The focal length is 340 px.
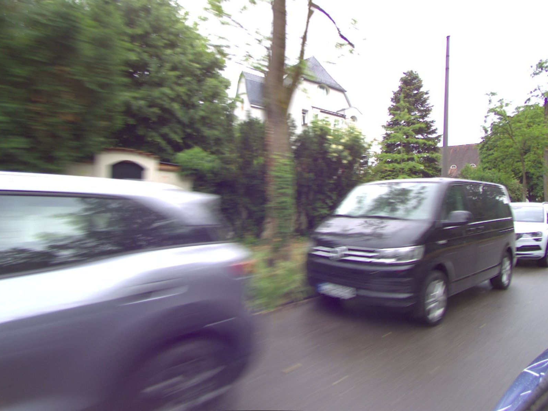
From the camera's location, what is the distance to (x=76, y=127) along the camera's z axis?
23.3 feet

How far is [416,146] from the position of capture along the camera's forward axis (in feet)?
137

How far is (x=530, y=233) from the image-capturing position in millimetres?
8603

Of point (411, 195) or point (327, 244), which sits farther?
point (411, 195)

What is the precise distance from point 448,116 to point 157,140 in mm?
15492

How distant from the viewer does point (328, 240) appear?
478cm

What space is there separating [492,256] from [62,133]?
25.9 ft

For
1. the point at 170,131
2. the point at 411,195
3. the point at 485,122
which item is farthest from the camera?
the point at 485,122

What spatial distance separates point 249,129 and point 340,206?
17.1 ft

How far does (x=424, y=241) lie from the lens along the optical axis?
420 centimetres

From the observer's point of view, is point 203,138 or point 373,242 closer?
point 373,242

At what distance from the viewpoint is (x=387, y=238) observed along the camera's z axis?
4.25m

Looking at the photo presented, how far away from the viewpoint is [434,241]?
13.9 feet

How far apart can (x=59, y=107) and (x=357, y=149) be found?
9715mm

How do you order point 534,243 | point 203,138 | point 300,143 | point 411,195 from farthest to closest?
1. point 203,138
2. point 300,143
3. point 534,243
4. point 411,195

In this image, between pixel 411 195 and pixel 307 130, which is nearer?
pixel 411 195

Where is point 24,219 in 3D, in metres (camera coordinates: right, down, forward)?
(-1.28, 0.07, 1.70)

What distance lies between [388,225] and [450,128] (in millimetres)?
17296

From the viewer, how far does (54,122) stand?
6.26 meters

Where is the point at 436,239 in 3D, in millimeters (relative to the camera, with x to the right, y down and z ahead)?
(2031, 413, 4332)

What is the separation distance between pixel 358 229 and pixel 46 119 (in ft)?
19.2

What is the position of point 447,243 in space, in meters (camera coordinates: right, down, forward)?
(2.26, 0.47, 4.53)

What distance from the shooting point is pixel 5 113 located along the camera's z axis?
6.06 meters
